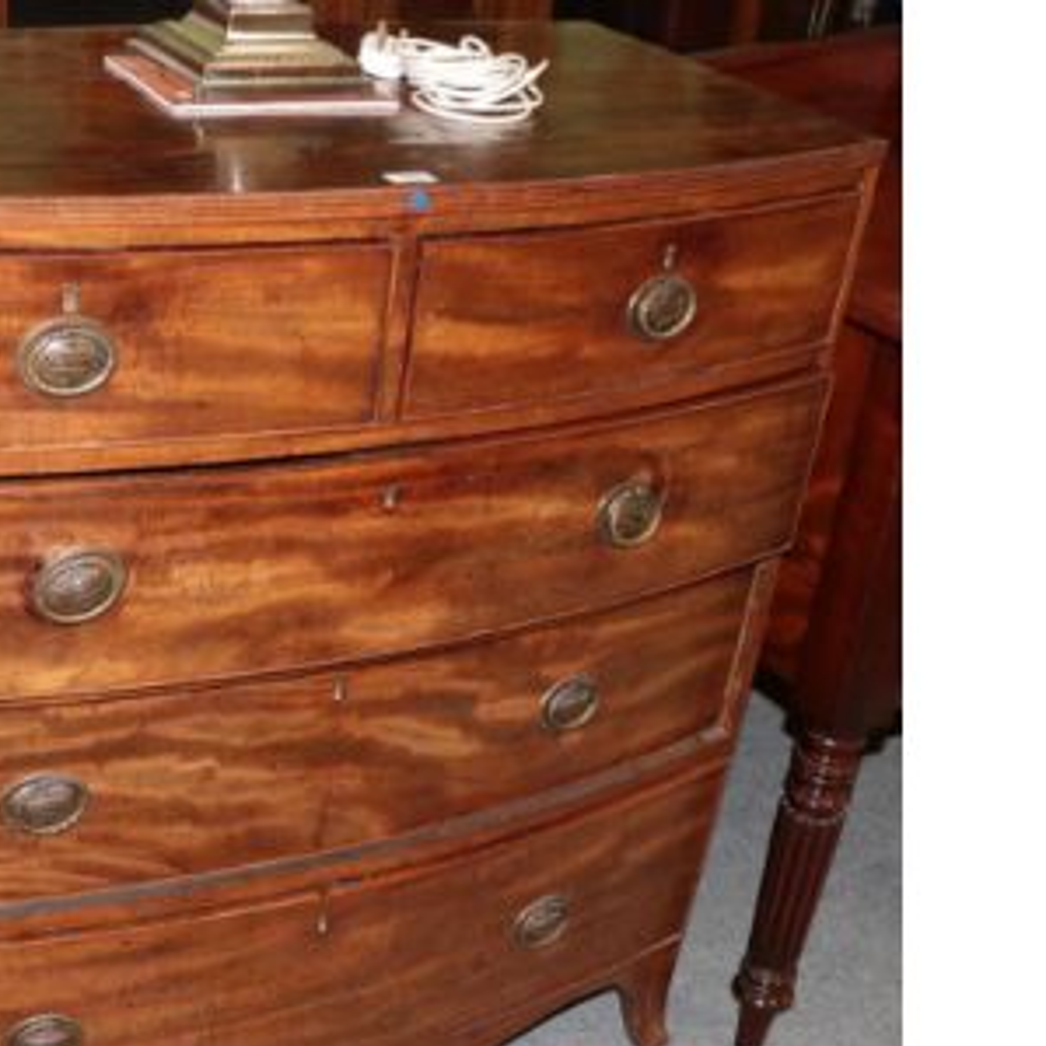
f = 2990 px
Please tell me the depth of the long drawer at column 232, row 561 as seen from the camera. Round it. 2.4 m
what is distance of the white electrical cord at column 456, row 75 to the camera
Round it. 2.6 m
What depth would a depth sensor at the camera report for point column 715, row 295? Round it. 2.5 m
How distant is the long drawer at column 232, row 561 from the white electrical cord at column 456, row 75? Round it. 0.5 m
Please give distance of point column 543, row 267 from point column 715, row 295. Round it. 0.2 m
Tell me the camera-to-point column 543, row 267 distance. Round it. 2.4 m
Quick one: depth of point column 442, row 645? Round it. 2.6 m
